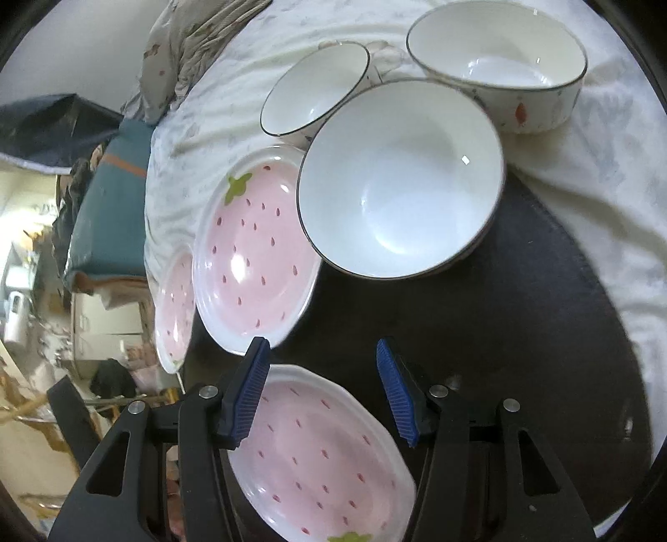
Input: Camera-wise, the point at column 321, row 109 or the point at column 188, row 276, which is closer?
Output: The point at column 321, row 109.
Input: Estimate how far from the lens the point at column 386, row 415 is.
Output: 0.154 metres.
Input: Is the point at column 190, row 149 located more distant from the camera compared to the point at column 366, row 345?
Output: Yep.
